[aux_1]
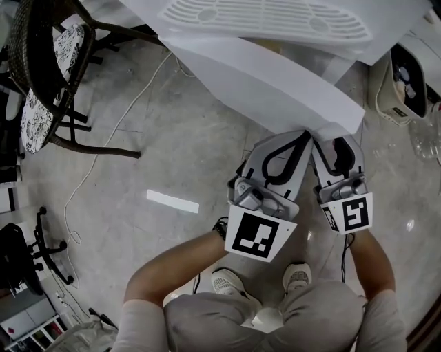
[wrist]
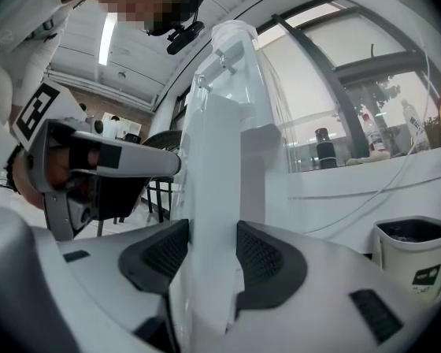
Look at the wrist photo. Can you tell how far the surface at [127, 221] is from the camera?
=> 82 cm
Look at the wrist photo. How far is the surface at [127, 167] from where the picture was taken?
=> 8 cm
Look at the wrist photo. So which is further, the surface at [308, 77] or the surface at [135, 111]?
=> the surface at [135, 111]
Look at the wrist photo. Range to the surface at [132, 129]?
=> 244 cm
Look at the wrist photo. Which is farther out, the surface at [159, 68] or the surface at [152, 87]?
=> the surface at [152, 87]
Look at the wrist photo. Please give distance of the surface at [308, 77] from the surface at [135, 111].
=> 388 cm
